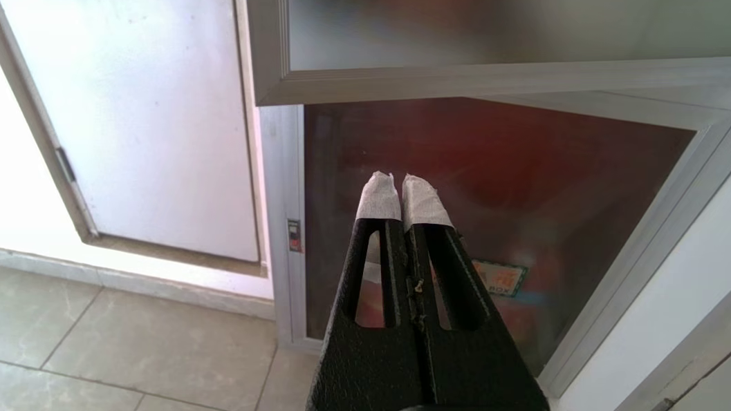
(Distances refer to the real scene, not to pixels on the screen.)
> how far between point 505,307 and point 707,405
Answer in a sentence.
The segment joining point 505,307 and point 707,405 has a length of 34.9 cm.
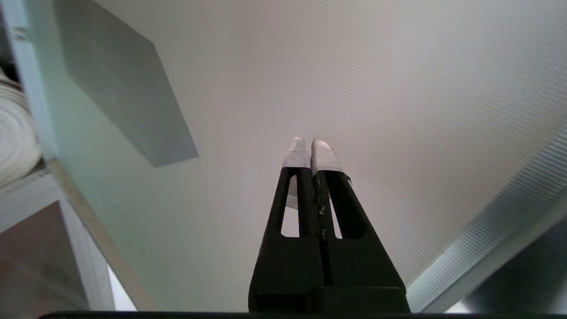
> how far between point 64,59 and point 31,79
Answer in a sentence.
The segment joining point 64,59 and point 31,79 has a length of 11.4 cm.
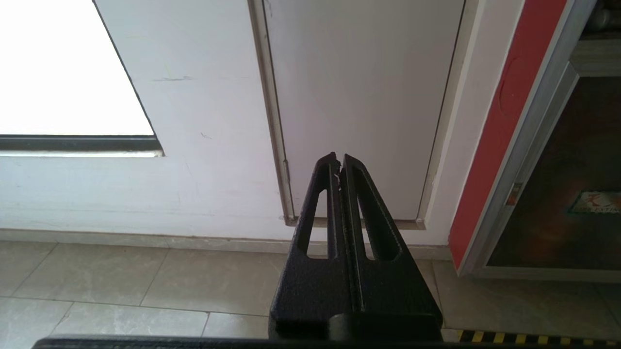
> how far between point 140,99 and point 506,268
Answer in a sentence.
The segment joining point 140,99 and point 506,268 has a length of 133.4 cm.
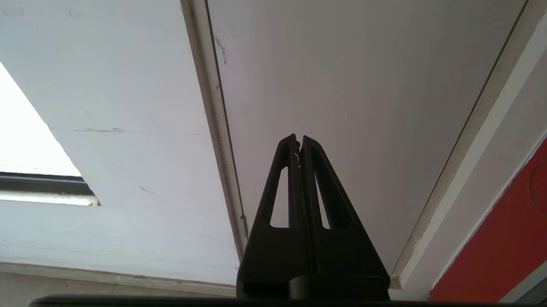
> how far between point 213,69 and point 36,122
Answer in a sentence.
The segment joining point 213,69 and point 36,122 has a length of 58.0 cm.
